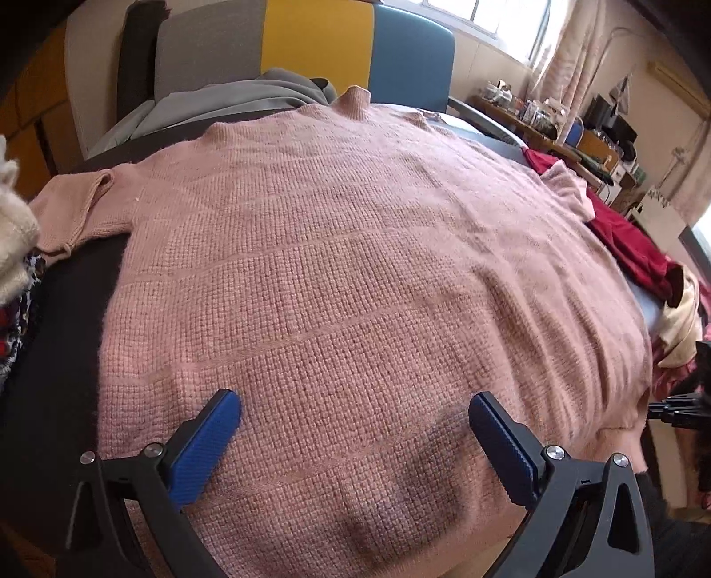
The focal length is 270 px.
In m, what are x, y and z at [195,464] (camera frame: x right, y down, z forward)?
(-0.052, 0.050, 0.068)

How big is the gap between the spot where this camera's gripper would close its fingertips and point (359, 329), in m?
0.026

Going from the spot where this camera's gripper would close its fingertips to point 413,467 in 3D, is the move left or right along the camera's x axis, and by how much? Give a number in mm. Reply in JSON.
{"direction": "right", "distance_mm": 26}

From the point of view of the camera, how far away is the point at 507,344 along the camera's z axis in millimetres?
143

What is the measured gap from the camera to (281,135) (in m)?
0.258

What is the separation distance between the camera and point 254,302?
0.137m

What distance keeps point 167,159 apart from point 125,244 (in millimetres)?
139

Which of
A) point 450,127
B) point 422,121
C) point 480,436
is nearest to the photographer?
point 480,436

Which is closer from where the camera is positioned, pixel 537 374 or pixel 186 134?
pixel 537 374

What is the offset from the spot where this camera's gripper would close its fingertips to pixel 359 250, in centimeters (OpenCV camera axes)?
(0.3, -7.2, 3.6)

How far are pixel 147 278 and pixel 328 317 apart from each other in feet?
0.385

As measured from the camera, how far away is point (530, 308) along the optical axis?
0.528 feet

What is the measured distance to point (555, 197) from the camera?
12.95 inches

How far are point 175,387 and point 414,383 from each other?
11.4cm

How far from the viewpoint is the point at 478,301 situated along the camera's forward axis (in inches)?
6.17

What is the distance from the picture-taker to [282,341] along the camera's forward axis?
12.7 centimetres

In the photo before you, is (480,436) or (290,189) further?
(290,189)

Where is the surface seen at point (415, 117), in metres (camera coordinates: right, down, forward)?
(0.099, -0.317, 0.358)

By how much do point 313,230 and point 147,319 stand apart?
11.7 centimetres

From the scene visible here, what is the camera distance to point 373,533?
0.085 meters

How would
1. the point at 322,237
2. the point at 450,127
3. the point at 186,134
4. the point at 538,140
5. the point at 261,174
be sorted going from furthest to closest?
the point at 538,140
the point at 450,127
the point at 186,134
the point at 261,174
the point at 322,237

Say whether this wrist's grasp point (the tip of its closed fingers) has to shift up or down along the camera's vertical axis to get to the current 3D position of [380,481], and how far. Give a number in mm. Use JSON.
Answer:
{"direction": "down", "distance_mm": 36}

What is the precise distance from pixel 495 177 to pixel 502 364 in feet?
0.918

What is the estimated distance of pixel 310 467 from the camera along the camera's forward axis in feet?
0.321

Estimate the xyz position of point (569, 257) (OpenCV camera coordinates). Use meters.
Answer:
(0.226, -0.056, 0.218)

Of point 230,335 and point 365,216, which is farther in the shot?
point 365,216

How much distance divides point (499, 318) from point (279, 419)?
5.38 inches
